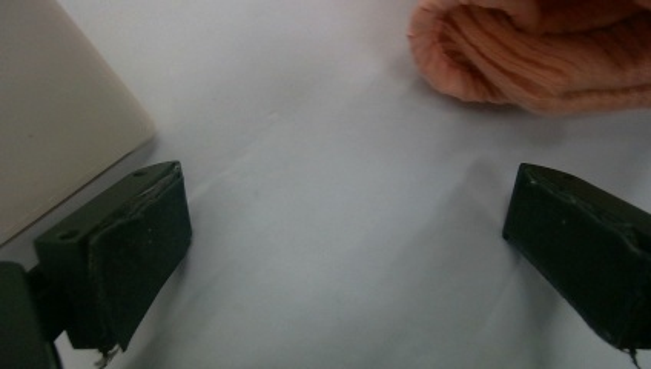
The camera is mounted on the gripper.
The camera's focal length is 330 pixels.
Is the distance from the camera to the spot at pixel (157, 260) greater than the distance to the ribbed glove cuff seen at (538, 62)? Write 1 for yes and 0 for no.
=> 0
